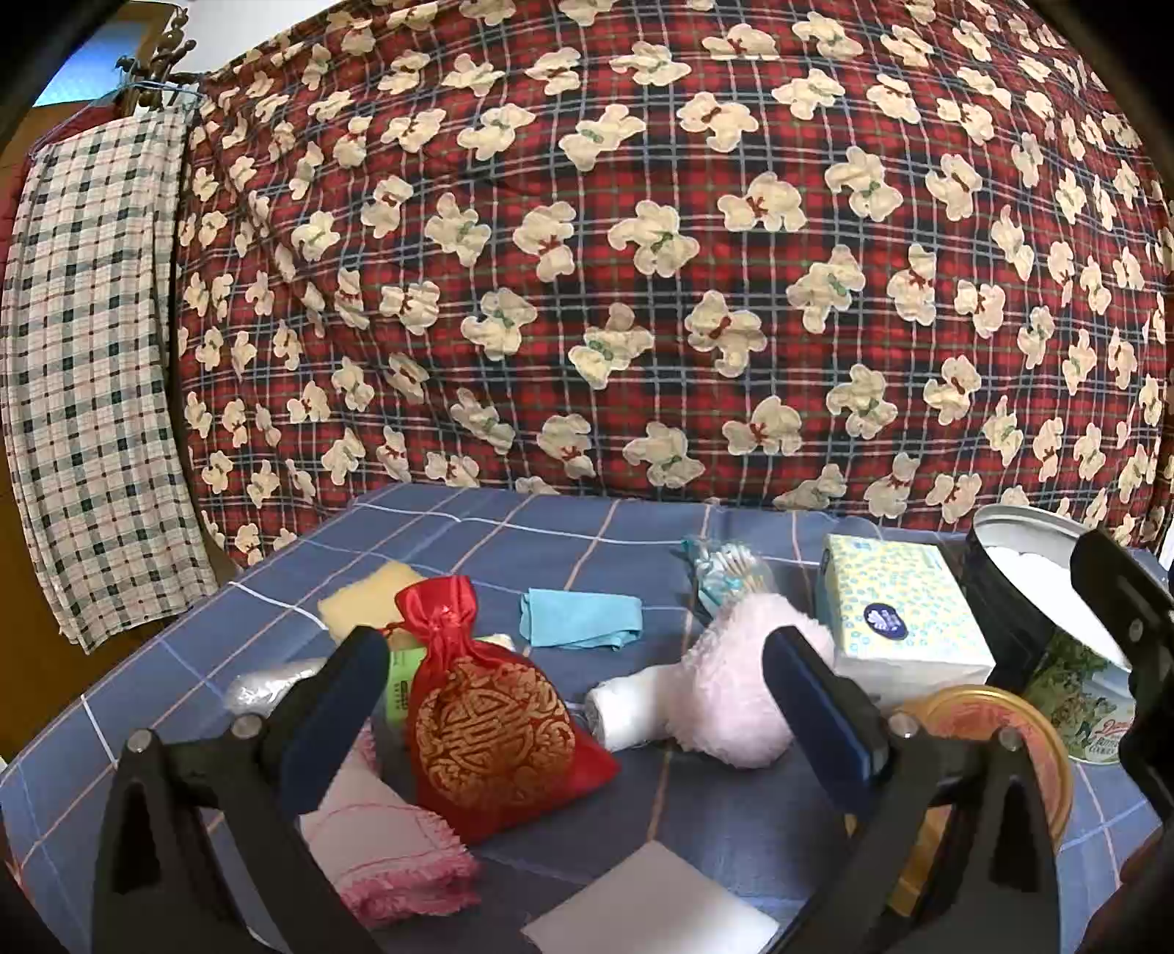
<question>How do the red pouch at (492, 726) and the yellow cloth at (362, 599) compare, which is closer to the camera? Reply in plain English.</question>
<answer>Out of the red pouch at (492, 726) and the yellow cloth at (362, 599), closest to the camera is the red pouch.</answer>
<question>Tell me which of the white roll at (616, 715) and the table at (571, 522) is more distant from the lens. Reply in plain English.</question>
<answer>Comparing the white roll at (616, 715) with the table at (571, 522), the object at greater depth is the table.</answer>
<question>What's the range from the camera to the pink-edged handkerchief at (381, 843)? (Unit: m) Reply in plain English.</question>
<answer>The range from the camera to the pink-edged handkerchief at (381, 843) is 0.10 metres.</answer>
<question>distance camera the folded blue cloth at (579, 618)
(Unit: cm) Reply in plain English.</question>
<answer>The folded blue cloth at (579, 618) appears at a camera distance of 27 centimetres.</answer>
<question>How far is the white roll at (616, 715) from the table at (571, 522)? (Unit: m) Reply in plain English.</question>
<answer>In the real scene, the white roll at (616, 715) and the table at (571, 522) are separated by 0.25 metres, point to point.</answer>
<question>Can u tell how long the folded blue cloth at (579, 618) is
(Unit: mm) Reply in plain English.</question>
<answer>Judging from the image, the folded blue cloth at (579, 618) is about 77 millimetres long.</answer>
